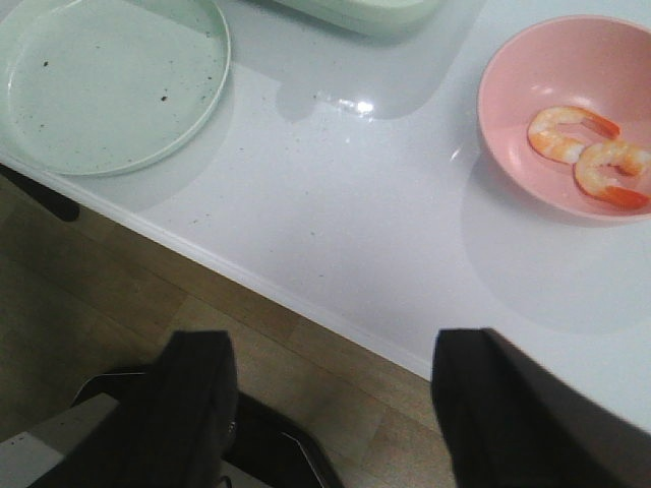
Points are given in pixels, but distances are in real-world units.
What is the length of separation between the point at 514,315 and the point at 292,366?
81.9 centimetres

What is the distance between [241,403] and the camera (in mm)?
1023

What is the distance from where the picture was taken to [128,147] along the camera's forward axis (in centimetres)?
35.6

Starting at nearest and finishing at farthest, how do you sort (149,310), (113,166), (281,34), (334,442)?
(113,166) < (281,34) < (334,442) < (149,310)

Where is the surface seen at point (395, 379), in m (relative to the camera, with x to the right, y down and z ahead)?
(0.151, 0.306, 1.042)

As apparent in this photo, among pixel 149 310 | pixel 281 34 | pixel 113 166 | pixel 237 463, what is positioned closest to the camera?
pixel 113 166

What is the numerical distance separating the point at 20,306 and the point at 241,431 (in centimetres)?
62.5

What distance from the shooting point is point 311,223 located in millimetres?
336

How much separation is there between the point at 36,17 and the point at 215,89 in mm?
161

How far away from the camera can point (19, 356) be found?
114.5 centimetres

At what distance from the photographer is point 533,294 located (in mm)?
312

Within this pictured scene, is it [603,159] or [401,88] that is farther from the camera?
[401,88]

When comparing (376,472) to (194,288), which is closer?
(376,472)

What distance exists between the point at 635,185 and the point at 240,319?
0.917 m

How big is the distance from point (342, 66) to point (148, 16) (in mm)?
159

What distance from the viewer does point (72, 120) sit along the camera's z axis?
368 millimetres

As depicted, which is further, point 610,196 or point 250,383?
point 250,383

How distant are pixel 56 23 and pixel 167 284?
832 millimetres

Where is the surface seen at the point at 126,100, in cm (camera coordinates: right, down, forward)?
(-14.4, -9.7, 37.0)

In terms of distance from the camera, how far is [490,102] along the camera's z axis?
30.7 centimetres

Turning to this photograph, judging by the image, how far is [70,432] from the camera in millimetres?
736

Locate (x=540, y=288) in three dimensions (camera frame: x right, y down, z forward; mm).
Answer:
(136, 35, 313)

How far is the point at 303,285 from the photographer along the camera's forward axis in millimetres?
322
